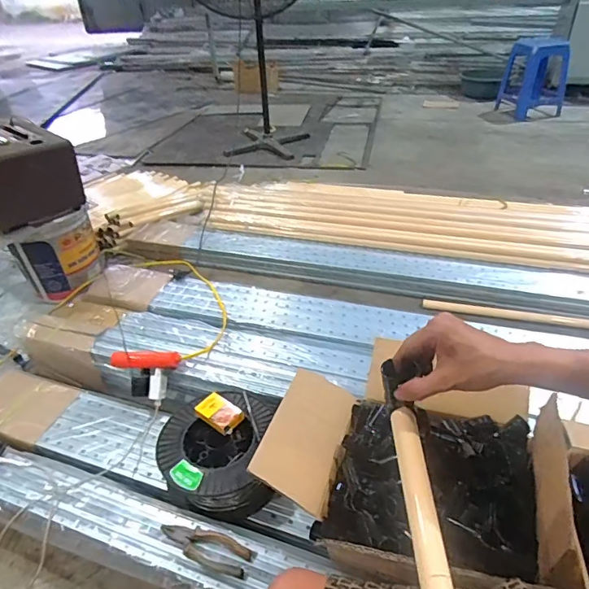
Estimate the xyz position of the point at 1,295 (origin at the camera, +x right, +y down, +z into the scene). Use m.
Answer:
(-1.058, 0.004, 1.670)

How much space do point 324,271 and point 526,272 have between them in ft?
2.090

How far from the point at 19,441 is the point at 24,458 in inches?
5.74

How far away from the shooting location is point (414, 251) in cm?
159.1

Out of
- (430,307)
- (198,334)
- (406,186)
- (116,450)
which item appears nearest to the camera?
(116,450)

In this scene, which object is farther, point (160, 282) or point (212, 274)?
point (212, 274)

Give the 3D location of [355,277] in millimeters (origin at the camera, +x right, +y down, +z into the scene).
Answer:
(207, -56, 1558)

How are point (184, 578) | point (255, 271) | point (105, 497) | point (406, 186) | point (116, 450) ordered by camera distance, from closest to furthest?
point (184, 578) → point (105, 497) → point (116, 450) → point (255, 271) → point (406, 186)

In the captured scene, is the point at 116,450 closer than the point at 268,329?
Yes

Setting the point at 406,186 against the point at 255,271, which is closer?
the point at 255,271

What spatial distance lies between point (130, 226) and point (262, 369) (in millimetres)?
1011

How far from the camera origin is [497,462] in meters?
0.743

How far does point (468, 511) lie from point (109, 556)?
1.947 ft

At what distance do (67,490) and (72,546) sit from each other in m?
0.103

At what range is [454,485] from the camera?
0.722 meters

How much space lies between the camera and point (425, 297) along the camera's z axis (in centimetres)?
150.3

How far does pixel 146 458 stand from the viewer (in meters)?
1.008

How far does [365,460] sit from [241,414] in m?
0.276

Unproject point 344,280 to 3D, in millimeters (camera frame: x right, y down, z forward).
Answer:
(170, -48, 1574)

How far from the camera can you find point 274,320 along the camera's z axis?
4.452ft

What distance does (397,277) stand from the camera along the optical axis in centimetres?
151.3

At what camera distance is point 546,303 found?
138.4cm

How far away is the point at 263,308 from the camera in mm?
1398
